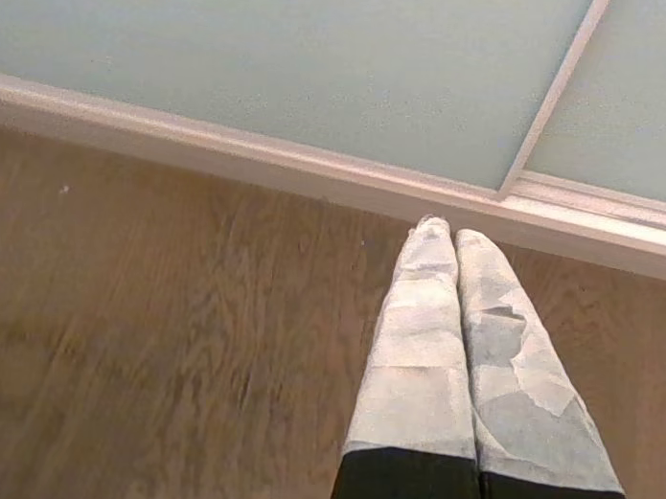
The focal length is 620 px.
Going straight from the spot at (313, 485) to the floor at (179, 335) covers 23.8 centimetres.
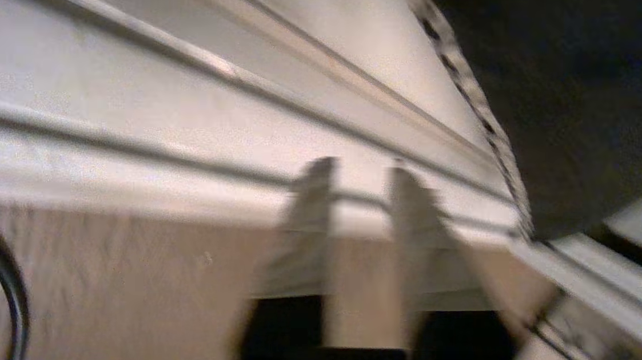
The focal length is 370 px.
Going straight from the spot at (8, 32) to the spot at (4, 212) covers 12.3 centimetres.
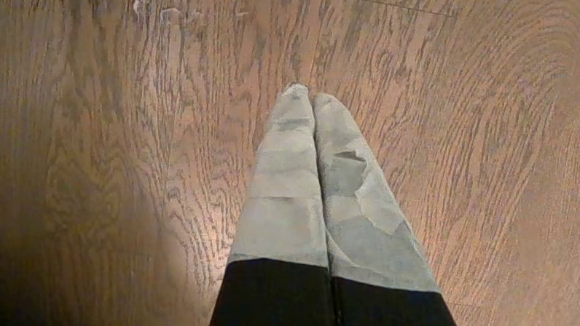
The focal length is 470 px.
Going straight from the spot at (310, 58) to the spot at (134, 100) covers 19.2 centimetres.
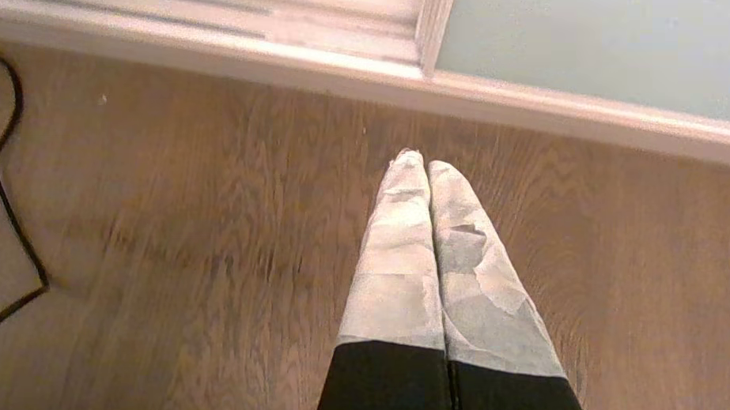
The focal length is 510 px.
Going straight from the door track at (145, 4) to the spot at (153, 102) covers 13.9 centimetres.
